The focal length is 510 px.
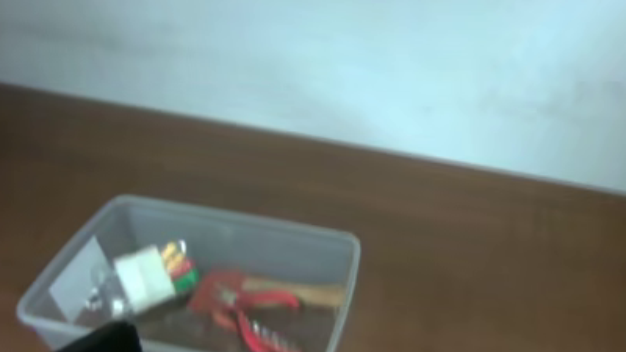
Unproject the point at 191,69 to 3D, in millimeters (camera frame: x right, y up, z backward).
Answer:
(-210, 189, -928)

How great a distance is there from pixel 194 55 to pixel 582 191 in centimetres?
70.5

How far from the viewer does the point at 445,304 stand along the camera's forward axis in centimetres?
64.1

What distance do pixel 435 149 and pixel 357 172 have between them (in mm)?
145

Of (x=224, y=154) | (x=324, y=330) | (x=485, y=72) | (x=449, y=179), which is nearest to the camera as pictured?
(x=324, y=330)

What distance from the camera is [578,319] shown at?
613 millimetres

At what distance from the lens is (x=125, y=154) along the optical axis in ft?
2.951

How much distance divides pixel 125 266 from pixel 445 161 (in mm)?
528

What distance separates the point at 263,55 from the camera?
863 mm

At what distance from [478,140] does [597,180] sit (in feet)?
0.699

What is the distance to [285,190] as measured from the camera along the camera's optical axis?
82.0cm

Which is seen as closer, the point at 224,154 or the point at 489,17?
the point at 489,17

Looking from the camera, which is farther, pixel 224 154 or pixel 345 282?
pixel 224 154

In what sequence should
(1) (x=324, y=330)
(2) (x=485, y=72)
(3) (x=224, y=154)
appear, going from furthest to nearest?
(3) (x=224, y=154) > (2) (x=485, y=72) > (1) (x=324, y=330)

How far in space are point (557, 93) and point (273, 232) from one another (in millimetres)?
476

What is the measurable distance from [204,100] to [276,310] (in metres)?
0.465

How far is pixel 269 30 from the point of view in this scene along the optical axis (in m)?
0.832

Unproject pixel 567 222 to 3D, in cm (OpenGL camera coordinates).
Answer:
(39.6, -7.4, -74.7)

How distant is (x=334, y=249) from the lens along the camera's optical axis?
613 millimetres

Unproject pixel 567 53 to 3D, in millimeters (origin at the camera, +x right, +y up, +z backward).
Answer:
(371, 178, -693)

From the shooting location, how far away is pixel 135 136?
94.1 cm

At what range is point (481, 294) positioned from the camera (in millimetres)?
650
